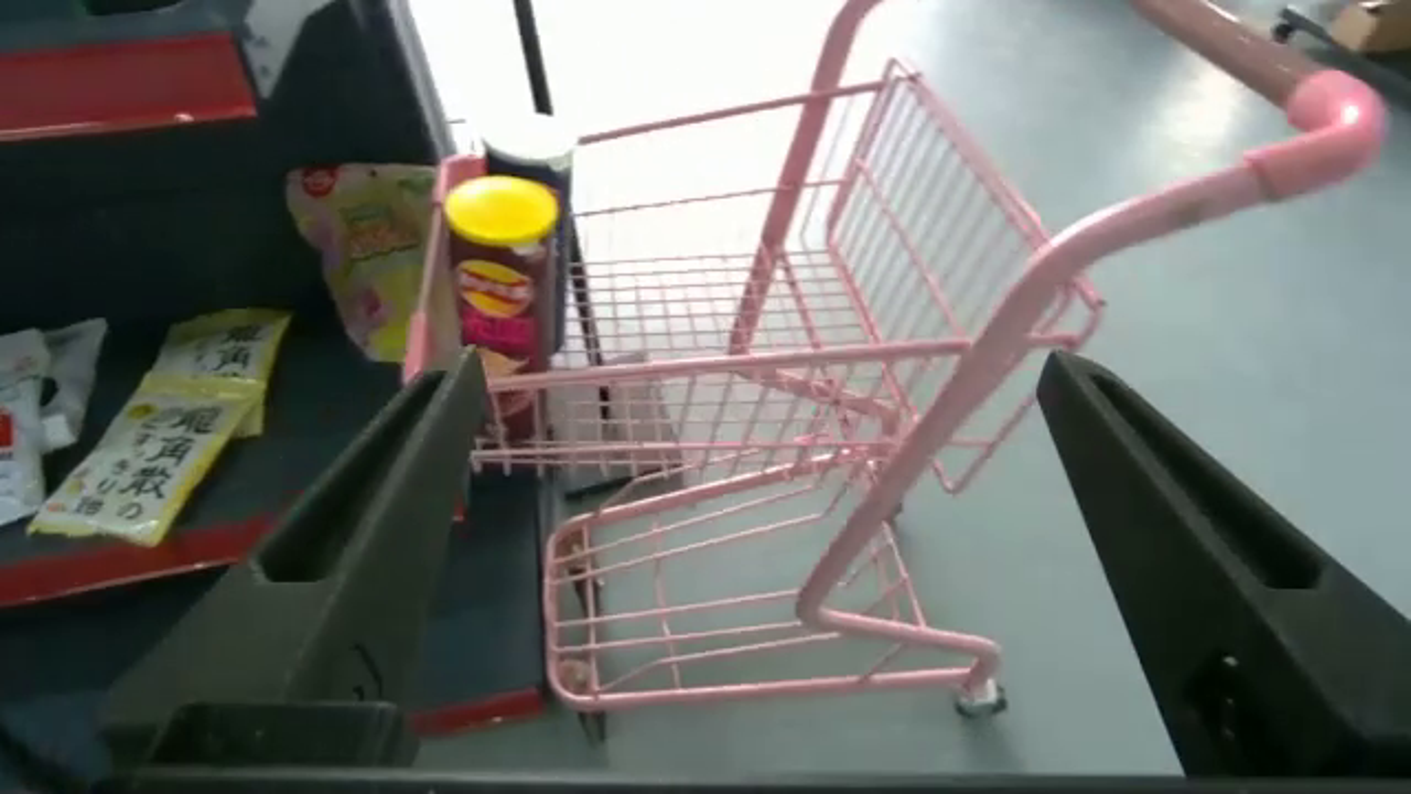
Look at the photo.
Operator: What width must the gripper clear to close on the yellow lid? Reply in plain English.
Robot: The yellow lid: about 6.9 cm.
